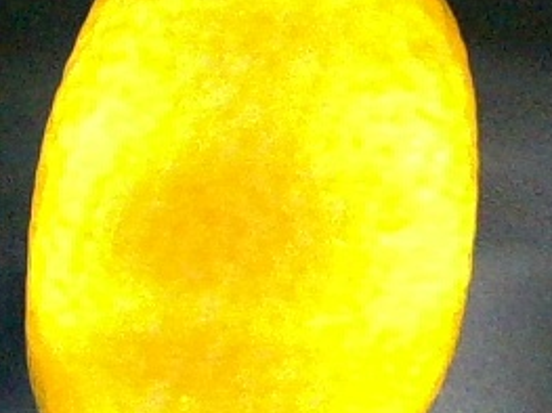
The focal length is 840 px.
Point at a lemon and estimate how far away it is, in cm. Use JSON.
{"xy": [252, 216], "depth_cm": 8.0}
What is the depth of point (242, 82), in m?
0.081
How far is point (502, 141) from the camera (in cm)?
12.7
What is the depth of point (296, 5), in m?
0.082
